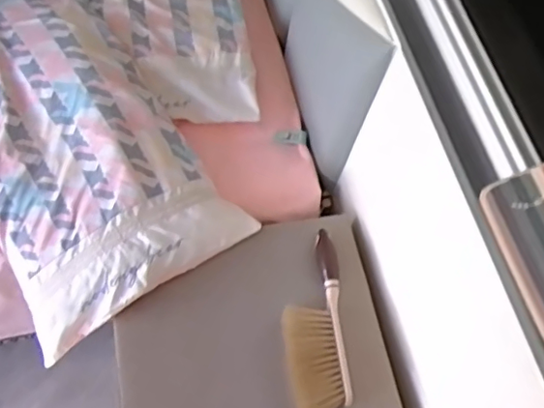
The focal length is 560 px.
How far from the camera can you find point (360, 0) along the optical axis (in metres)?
0.72

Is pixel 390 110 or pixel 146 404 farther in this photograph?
pixel 390 110

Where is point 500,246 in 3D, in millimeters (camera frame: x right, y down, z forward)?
(220, 42, 579)

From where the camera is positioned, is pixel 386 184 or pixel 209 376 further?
pixel 386 184

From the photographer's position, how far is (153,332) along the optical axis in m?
0.76

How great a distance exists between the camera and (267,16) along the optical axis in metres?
1.05

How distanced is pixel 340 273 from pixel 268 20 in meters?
0.49

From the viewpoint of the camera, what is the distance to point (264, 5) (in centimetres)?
106.0

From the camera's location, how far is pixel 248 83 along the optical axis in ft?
3.09

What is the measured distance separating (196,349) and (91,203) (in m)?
0.26

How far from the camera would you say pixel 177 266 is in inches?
31.81

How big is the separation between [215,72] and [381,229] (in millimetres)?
378

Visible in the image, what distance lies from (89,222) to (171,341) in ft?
0.69

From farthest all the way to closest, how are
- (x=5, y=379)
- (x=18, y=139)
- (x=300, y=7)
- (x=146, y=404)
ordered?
(x=5, y=379) → (x=300, y=7) → (x=18, y=139) → (x=146, y=404)

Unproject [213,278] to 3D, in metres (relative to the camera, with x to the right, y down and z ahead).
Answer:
(-0.086, 0.110, 0.816)

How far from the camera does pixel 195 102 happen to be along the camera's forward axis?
92.4cm

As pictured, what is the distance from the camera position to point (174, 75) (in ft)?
2.98

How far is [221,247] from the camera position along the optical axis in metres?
0.84

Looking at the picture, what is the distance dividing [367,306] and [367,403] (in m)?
0.14

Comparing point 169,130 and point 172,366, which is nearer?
point 172,366

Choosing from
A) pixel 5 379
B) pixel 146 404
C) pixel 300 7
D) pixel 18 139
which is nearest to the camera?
pixel 146 404

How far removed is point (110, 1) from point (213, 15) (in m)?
0.17

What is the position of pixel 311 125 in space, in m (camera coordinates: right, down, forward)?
(0.062, -0.129, 0.952)
